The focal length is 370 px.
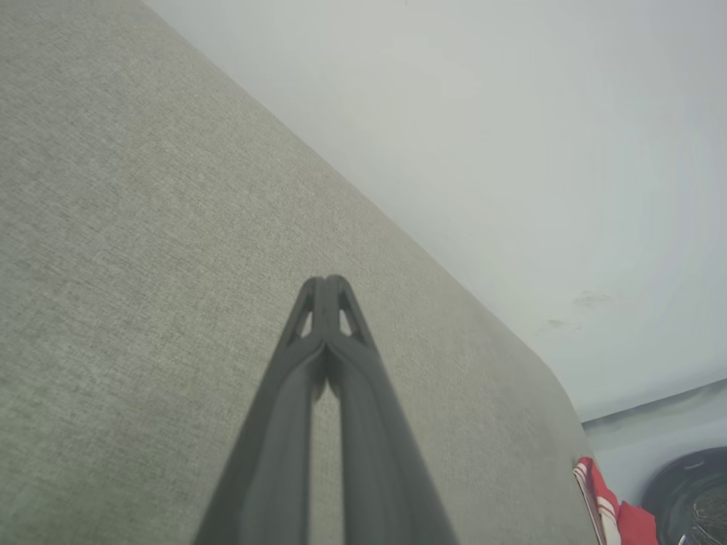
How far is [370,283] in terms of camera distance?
1.119ft

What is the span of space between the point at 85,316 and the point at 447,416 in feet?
0.893

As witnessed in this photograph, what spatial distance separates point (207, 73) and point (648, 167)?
2.346 feet

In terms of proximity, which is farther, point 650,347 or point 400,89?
point 650,347

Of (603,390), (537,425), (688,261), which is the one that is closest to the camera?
(537,425)

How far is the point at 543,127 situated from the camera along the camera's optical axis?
1.995 feet

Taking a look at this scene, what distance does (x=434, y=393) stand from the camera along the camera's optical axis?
32.0 centimetres

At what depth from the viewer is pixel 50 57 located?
0.695ft

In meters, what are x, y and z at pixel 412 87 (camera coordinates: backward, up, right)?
(-0.571, 0.288, 0.076)

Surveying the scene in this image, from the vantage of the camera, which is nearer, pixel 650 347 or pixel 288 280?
pixel 288 280

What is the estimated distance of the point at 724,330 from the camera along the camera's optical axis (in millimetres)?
923

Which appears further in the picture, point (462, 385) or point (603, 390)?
point (603, 390)

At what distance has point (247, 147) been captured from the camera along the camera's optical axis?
320 millimetres

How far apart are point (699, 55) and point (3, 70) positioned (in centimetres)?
80.8

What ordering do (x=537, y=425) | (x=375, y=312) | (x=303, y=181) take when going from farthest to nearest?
(x=537, y=425) > (x=303, y=181) > (x=375, y=312)

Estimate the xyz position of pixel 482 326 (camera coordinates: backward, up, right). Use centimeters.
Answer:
(-49.6, -6.9, 15.5)

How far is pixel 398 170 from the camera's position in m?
0.660

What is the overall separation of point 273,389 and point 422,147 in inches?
24.51

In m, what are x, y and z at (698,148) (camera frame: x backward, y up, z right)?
(-0.629, 0.209, 0.567)

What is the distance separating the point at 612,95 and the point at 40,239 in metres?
0.724

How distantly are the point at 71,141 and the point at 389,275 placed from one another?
0.274 metres

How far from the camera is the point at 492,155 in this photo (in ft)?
2.106

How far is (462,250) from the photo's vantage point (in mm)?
776
